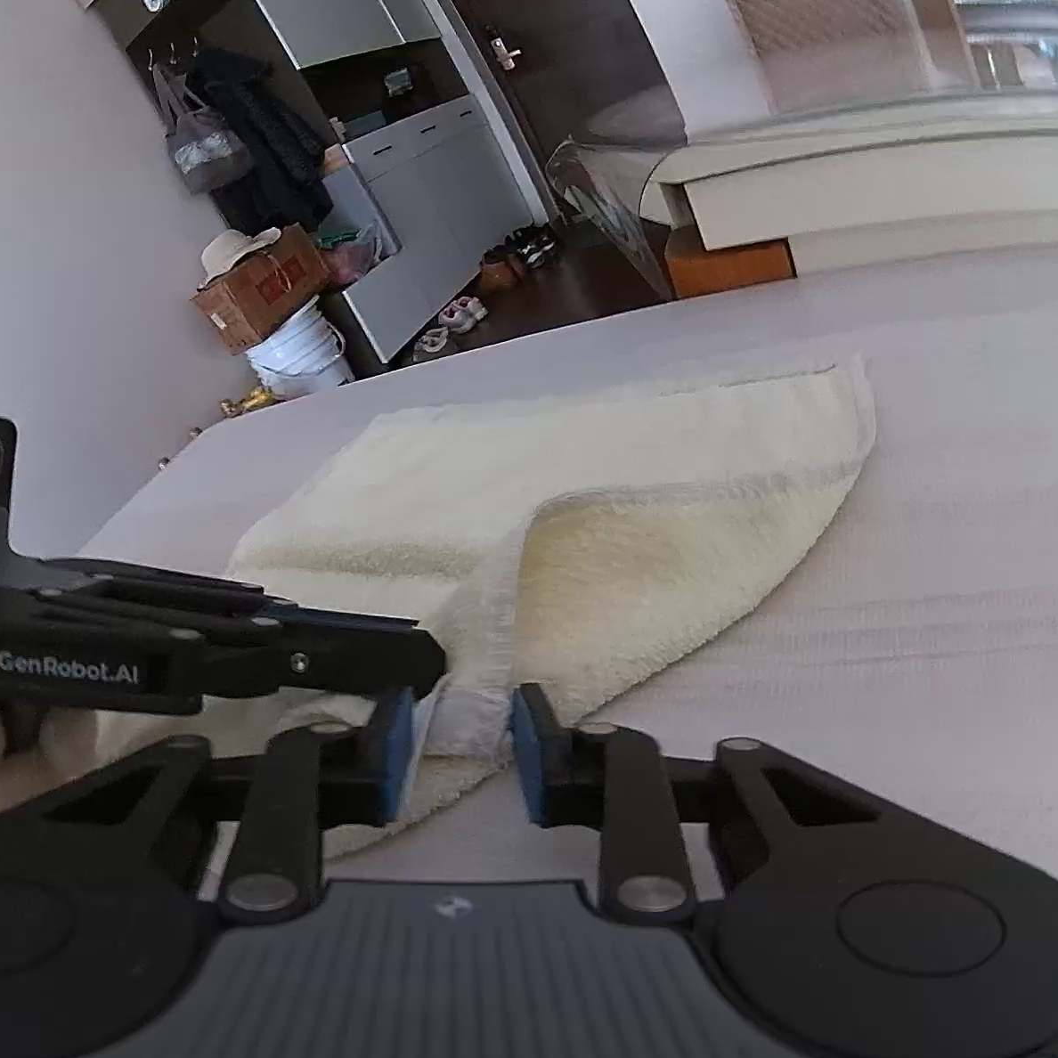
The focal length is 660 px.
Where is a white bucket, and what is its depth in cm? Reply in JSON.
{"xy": [302, 359], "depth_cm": 206.3}
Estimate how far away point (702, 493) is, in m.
0.195
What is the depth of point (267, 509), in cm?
36.6
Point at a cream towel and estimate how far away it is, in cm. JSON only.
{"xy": [569, 543], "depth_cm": 18.5}
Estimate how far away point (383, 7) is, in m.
2.268
